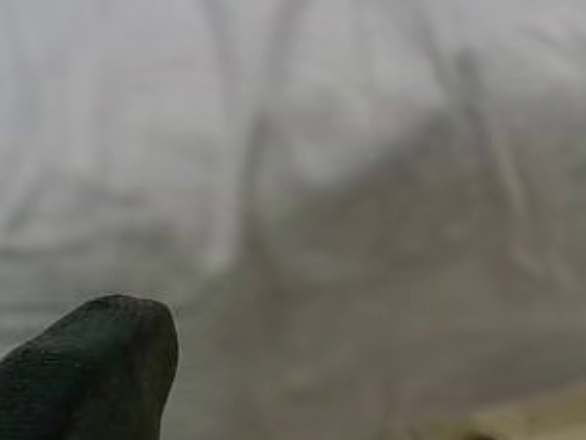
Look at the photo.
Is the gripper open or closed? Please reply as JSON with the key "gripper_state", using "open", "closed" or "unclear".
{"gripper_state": "unclear"}

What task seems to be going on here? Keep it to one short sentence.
It may involve handling some wrinkled cloth, but the photo doesn't show the task clearly.

distance from camera to the point located at (332, 85)? (in centimeters) Roughly is fine.
Approx. 24 cm

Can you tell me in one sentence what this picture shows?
A blurry, wrinkled pale grey surface that looks like fabric fills most of the view, with a dark rounded fingertip at the lower left and a patch of yellowish colour at the lower right.

